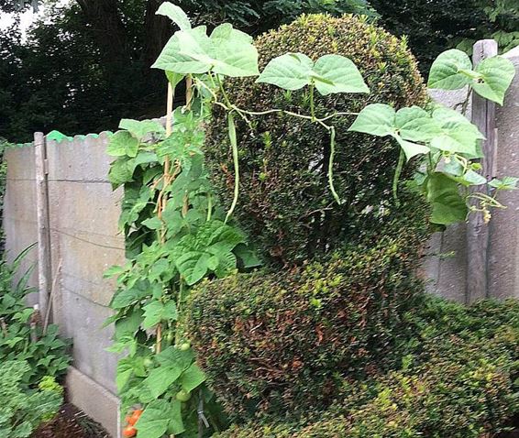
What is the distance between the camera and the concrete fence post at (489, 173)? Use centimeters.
It's roughly 338.1 cm from the lens.
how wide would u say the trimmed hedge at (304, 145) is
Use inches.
33.1 in wide.
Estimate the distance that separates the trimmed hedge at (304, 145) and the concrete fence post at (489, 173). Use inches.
roughly 39.7 in
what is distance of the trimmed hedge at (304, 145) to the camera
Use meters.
That's 2.727 m.
